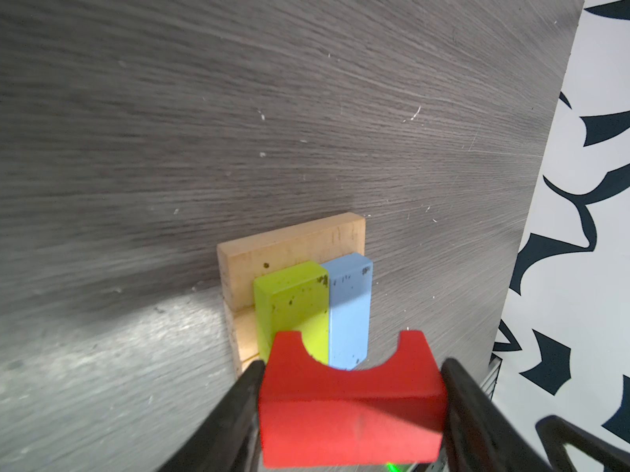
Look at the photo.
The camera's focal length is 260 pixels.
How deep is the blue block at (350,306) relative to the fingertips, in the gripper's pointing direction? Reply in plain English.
Only counting the approach direction, the blue block at (350,306) is forward of the fingertip plane by 40 mm.

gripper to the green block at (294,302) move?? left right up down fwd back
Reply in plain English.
For the tool tip to get to the green block at (294,302), move it 22 mm to the left, 12 mm up and 23 mm forward.

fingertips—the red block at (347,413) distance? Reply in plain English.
The gap between the jaw tips and the red block at (347,413) is about 21 mm.

